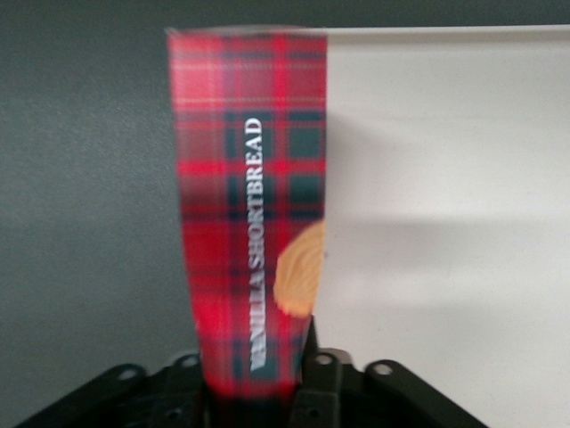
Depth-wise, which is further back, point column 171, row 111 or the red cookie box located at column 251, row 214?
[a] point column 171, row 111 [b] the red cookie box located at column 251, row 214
a
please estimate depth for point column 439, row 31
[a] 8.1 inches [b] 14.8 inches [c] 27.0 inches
a
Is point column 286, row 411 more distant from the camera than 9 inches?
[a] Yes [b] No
b
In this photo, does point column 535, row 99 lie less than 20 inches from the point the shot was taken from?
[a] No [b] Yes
b
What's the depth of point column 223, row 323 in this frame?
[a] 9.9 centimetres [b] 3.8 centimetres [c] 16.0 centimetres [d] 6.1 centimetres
a
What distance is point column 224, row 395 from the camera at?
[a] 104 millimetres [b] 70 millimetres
a
